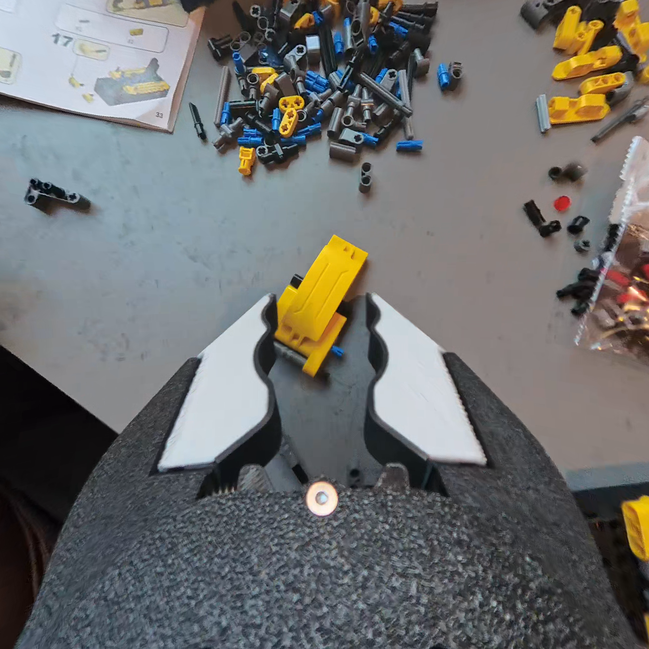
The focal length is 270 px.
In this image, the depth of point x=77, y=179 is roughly 0.172 m.
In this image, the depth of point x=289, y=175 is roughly 0.173 m.
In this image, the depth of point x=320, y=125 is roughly 0.170 m.
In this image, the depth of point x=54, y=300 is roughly 0.165 m.
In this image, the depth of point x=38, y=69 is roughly 0.172 m.
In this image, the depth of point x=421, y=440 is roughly 0.067 m.
